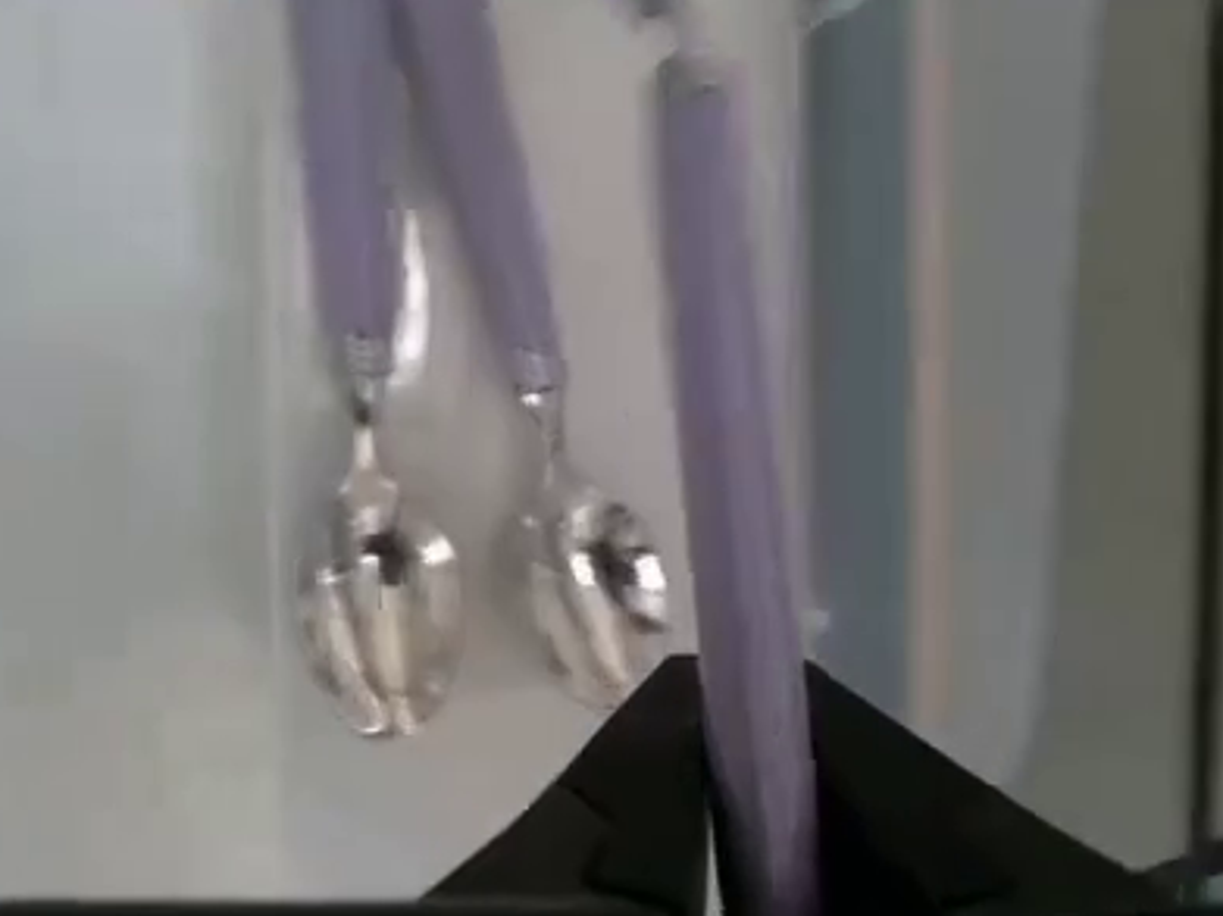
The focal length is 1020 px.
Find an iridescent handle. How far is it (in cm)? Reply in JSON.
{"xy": [339, 164], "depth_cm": 20.4}
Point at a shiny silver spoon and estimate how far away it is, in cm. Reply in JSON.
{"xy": [598, 589], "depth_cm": 22.7}
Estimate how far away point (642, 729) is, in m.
0.085
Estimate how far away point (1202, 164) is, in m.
1.501
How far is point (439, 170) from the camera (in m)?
0.213
